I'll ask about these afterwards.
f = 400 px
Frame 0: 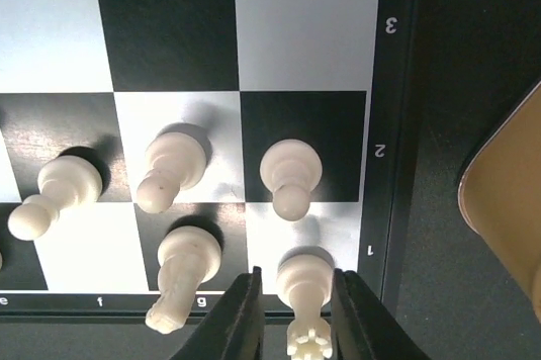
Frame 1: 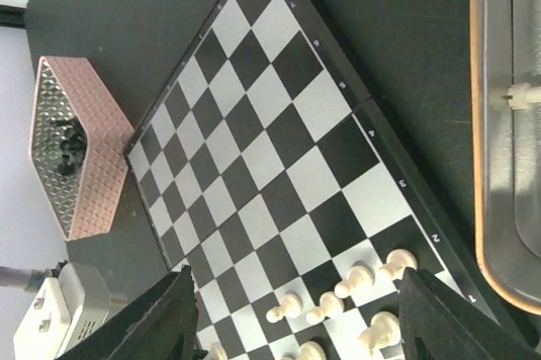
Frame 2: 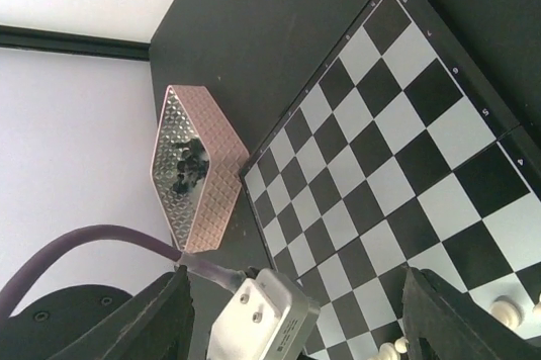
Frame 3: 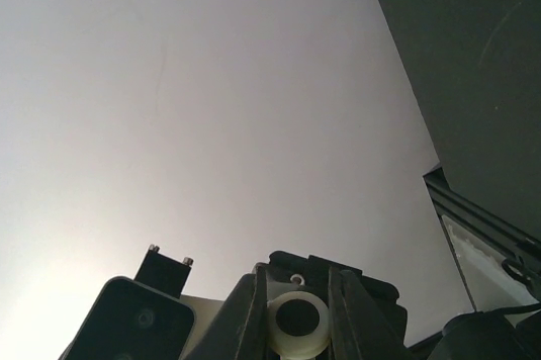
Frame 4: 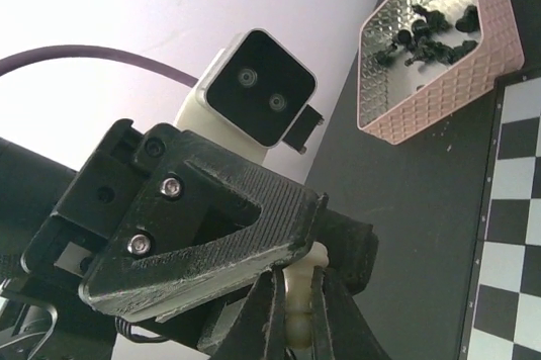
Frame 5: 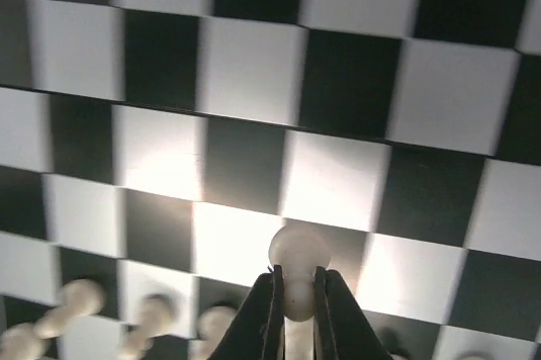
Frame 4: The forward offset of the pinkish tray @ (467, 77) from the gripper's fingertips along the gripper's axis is 27.3 centimeters.
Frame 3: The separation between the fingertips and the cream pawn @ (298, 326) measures 1.4 centimeters.
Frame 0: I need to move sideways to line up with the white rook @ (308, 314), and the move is 0.3 centimeters right.
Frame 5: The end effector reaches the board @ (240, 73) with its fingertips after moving 1.8 centimeters left, 3.9 centimeters up and 5.5 centimeters forward.
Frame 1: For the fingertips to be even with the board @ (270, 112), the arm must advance 18.1 centimeters.
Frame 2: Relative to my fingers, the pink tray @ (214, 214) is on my left.
